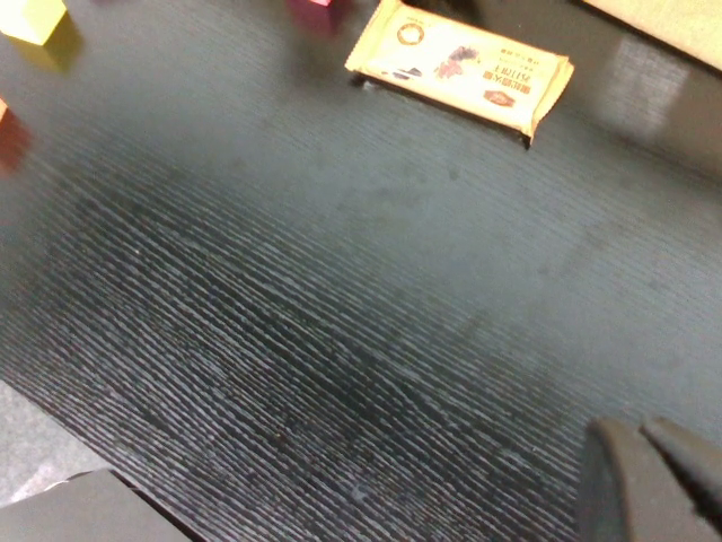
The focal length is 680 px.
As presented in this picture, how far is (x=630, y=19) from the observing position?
0.472m

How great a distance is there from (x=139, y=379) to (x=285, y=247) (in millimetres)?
119

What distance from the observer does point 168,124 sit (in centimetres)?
46.9

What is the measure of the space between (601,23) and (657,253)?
0.174m

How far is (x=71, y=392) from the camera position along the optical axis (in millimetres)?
411

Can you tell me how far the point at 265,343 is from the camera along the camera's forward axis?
0.415 meters

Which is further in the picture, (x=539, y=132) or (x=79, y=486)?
(x=539, y=132)

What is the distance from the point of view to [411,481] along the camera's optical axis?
38.3cm

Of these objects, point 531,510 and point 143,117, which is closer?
point 531,510

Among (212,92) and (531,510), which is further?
(212,92)

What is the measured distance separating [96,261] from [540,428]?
0.291 metres

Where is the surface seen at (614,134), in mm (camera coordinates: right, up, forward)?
(167, 99, 452)

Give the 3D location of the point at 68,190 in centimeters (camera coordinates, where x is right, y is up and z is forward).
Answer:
(-19.2, 6.3, 45.6)

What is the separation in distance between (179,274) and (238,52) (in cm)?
16.9

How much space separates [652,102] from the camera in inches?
18.06

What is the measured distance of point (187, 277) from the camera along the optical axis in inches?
16.99

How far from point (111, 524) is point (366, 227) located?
0.228 m

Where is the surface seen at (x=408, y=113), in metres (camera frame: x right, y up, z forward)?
(0.034, 0.117, 0.464)

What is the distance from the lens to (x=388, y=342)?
1.348 ft

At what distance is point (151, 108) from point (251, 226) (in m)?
0.115

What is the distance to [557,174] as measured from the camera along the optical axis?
0.444 meters
